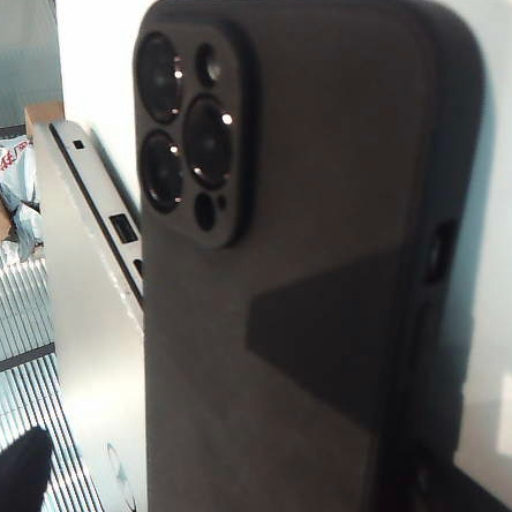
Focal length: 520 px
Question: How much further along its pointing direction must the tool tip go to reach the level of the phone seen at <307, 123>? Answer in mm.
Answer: 11 mm

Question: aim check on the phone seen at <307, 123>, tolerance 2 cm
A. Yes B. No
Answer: B

